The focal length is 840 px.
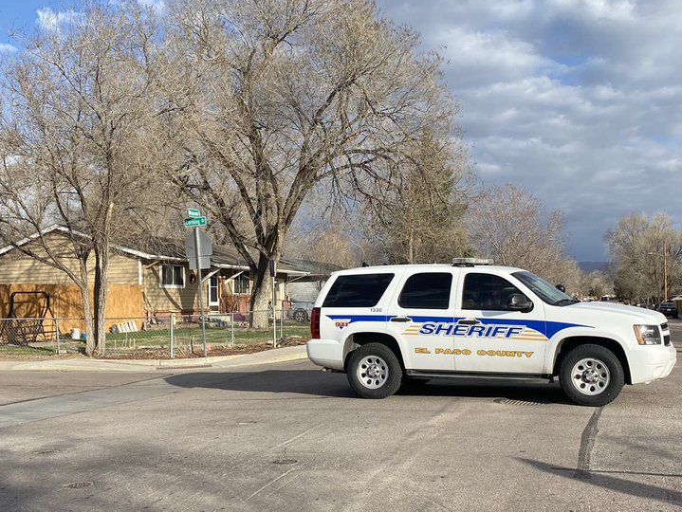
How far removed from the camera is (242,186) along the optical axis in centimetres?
3128

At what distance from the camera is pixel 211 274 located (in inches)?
1662

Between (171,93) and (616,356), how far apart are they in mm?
17272

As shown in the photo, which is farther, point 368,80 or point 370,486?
point 368,80

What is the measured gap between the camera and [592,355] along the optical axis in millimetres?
10792

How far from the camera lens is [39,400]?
13.7m

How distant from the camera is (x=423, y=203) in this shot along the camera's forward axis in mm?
31745

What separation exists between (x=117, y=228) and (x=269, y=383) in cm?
935

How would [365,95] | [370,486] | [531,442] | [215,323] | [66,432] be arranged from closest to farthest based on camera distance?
[370,486], [531,442], [66,432], [365,95], [215,323]

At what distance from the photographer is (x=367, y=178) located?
105 ft

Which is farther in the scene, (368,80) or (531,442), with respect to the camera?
(368,80)

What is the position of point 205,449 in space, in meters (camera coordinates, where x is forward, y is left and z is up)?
(8.62, 1.38, -1.98)

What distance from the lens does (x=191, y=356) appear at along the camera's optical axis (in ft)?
72.8

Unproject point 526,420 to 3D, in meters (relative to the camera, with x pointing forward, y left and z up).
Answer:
(9.81, -2.19, -1.94)

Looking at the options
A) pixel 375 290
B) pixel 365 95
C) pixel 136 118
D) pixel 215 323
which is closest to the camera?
pixel 375 290

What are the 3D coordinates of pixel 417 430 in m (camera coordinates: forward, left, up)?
(9.29, -0.86, -1.95)

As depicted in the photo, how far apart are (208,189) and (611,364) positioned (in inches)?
883

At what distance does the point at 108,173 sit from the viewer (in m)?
21.2

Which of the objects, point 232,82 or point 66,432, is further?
point 232,82

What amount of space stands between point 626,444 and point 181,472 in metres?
4.35

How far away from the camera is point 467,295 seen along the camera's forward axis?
1166cm

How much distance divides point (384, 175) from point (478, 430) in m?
23.1

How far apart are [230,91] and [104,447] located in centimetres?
2289
